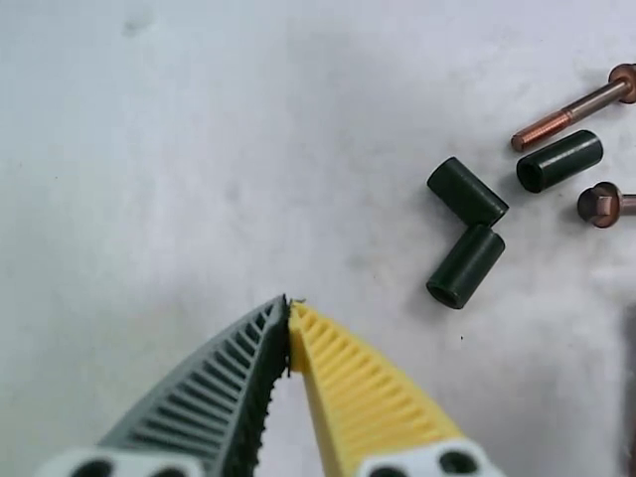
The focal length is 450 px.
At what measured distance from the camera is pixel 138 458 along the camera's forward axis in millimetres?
71

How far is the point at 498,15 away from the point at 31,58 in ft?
0.855

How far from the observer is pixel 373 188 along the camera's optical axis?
0.212 m

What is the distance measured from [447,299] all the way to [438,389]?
35 millimetres

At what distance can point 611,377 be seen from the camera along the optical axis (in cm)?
17.7

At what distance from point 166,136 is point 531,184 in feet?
0.581

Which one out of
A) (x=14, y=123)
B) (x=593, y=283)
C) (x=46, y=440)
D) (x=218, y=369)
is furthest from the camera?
(x=14, y=123)

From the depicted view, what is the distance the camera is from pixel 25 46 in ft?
0.828

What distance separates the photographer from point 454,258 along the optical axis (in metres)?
0.186

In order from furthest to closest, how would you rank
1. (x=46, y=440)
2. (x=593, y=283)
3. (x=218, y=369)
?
(x=593, y=283) > (x=46, y=440) > (x=218, y=369)

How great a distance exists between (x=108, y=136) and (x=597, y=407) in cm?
24.9

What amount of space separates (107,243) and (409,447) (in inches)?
6.71

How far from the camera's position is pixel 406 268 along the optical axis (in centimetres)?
19.6

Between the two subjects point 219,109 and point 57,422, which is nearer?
point 57,422

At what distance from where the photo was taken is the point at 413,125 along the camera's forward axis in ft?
0.737

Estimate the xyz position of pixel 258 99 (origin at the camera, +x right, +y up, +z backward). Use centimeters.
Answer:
(-3.2, 7.2, -23.4)

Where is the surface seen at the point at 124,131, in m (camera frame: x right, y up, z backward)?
(-0.099, 0.054, -0.228)

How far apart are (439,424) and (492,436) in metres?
0.104

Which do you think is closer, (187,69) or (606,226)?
(606,226)

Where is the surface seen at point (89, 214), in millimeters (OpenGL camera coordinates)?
(-107, 11, -210)

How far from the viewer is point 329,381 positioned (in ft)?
0.322

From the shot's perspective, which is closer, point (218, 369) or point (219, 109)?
point (218, 369)

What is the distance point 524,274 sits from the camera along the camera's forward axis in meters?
0.194
